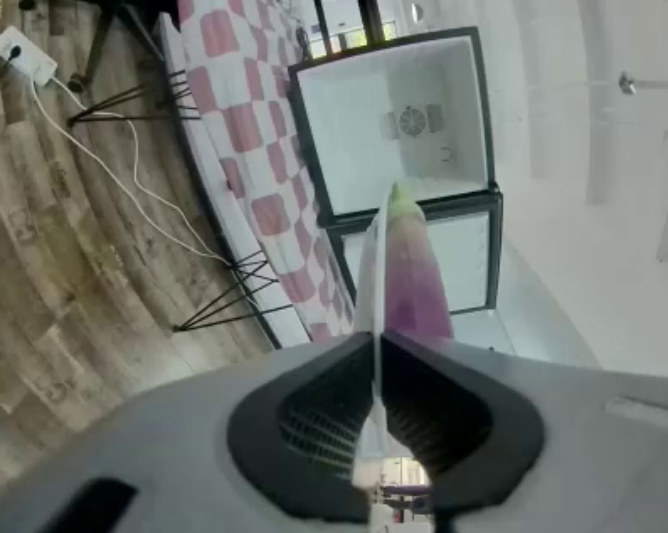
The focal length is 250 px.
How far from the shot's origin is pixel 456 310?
800 mm

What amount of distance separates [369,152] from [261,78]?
0.437 meters

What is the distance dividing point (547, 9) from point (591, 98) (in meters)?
1.474

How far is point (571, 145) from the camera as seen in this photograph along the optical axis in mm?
2348

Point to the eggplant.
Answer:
[411, 281]

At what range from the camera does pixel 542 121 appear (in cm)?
273.6

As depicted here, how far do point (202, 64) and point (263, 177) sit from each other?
9.71 inches

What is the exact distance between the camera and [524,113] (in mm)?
3067

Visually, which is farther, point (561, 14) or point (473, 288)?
point (561, 14)

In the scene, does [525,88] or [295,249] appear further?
[525,88]

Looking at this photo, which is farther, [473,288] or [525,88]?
[525,88]

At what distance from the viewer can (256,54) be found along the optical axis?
0.430 meters

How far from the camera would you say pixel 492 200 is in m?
0.552

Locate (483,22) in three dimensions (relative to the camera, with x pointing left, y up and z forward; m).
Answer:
(-2.654, 4.334, 2.752)

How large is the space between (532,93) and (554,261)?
2781 millimetres

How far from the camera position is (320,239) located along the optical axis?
0.685m

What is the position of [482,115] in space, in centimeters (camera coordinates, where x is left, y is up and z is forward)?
(-36.1, 36.2, 48.1)

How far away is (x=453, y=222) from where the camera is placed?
24.45 inches
